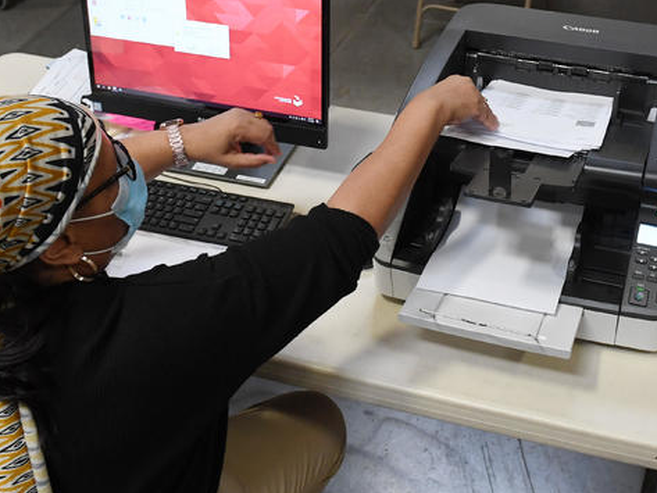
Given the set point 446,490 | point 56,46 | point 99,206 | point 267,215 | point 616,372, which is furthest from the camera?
point 56,46

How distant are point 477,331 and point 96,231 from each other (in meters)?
0.53

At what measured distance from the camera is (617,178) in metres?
1.24

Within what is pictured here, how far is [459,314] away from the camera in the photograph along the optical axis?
3.92 feet

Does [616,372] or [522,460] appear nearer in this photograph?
[616,372]

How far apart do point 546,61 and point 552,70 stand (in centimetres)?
2

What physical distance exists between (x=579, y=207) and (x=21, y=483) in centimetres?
88

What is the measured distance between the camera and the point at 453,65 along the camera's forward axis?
1.45m

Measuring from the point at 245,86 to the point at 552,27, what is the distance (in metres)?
0.54

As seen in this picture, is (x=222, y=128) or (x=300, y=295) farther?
(x=222, y=128)

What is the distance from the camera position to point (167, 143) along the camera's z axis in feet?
4.47

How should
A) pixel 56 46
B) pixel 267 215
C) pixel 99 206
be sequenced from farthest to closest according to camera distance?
pixel 56 46, pixel 267 215, pixel 99 206

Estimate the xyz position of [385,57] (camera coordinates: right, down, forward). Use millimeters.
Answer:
(243, -811, 3648)

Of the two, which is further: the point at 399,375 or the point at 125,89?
the point at 125,89

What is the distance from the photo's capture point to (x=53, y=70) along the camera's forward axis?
1.84 m

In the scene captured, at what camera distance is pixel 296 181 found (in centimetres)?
158

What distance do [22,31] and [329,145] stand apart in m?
2.74

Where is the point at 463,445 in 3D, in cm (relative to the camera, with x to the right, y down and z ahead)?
(31, 46, 199)

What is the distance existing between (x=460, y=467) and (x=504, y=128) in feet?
3.04

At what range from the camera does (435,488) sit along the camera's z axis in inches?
74.7

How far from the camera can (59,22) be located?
12.9 ft

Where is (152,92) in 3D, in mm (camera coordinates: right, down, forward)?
(-336, -294, 1594)

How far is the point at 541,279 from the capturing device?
1236mm
